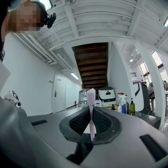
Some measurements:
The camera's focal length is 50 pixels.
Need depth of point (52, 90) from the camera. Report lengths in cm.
227.8 cm
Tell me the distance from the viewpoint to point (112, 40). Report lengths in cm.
104.9 cm
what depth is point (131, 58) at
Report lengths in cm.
445.3 cm
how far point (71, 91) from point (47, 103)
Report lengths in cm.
223.4 cm
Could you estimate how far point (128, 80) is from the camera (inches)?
30.6 in
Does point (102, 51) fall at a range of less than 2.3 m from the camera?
yes
